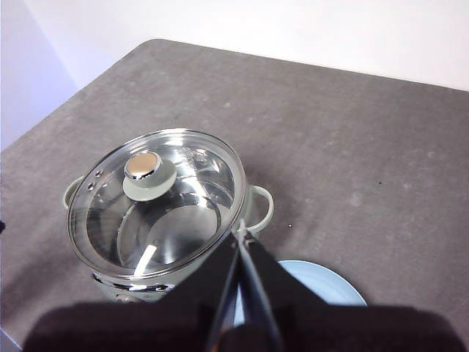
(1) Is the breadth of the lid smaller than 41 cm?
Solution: Yes
